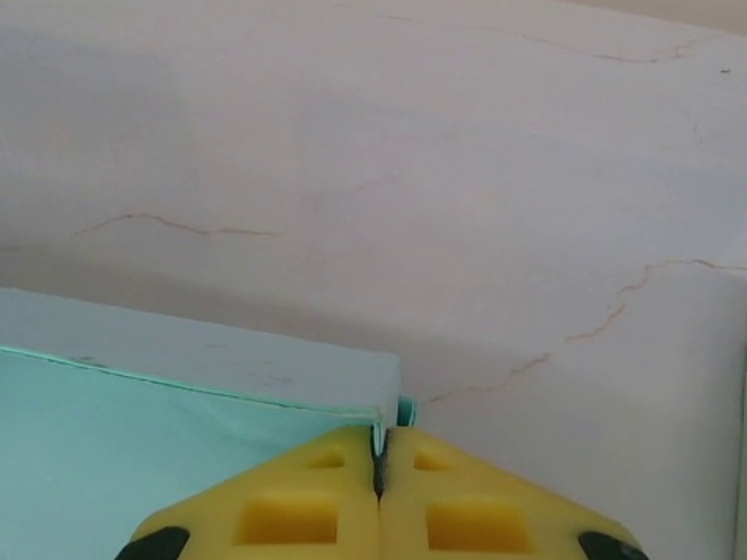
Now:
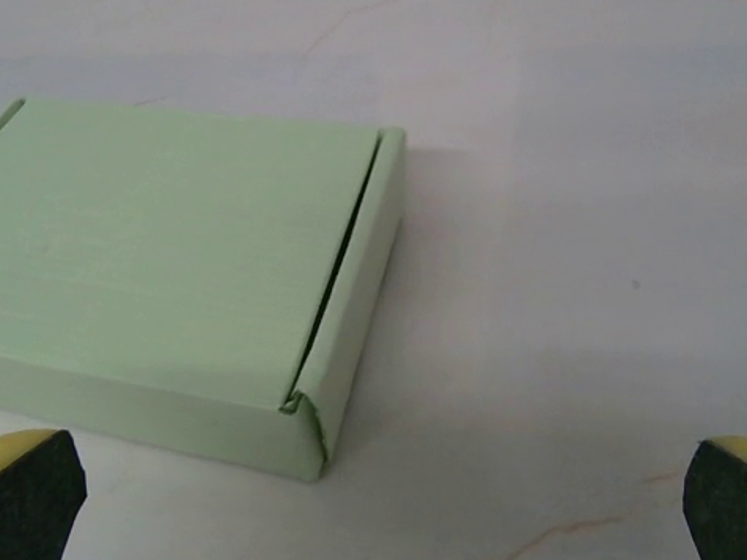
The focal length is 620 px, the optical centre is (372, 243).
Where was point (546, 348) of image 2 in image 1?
out of view
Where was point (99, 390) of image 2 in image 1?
out of view
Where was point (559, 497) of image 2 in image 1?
out of view
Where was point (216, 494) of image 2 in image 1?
out of view
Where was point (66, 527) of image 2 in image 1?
on the gripper
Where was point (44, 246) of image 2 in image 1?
out of view
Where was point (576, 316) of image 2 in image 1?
out of view
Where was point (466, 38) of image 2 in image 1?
out of view
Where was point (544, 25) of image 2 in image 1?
out of view
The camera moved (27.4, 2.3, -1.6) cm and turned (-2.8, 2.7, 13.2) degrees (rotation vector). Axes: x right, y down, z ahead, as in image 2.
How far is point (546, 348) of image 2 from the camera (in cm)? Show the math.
Same point in image 1: out of view, so can't triangulate
Estimated depth ≈ 19.4 cm
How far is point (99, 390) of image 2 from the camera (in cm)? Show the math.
Same point in image 1: out of view, so can't triangulate
Estimated depth ≈ 16.0 cm
